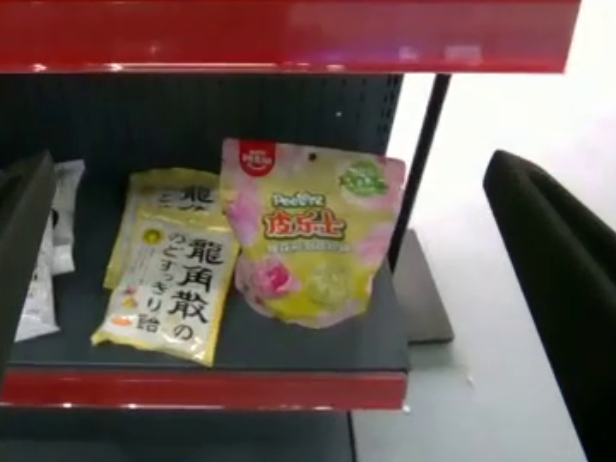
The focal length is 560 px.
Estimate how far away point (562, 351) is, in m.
0.10
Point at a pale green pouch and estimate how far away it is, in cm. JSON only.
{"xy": [312, 233], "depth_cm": 54.7}
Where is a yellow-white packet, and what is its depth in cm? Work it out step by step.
Position in the image: (171, 267)
Opposite edges: (126, 273), (224, 296)
Apparent size = sqrt((224 - 126)^2 + (296 - 273)^2) = 101 px
Actual size: about 11.4 cm
Distance = focal length * actual size / apparent size = 560 * 11.4 / 101 = 63.2 cm
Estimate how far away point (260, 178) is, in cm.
53.8
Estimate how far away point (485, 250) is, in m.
1.28
